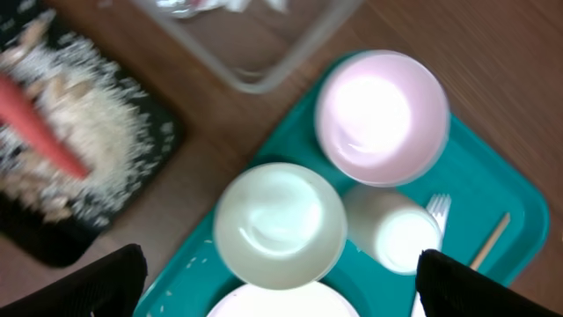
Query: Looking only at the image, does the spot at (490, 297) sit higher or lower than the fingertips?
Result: Lower.
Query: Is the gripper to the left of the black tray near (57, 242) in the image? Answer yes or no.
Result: No.
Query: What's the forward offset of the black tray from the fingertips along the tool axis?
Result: Approximately 14.8 cm.
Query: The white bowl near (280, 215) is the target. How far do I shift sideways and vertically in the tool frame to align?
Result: 0.2 cm left / 11.1 cm down.
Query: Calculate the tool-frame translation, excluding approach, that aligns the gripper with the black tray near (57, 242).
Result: 22.7 cm left / 12.9 cm down.
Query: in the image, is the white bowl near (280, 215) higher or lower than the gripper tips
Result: Higher.
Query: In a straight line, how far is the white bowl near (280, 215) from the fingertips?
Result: Approximately 20.4 cm.
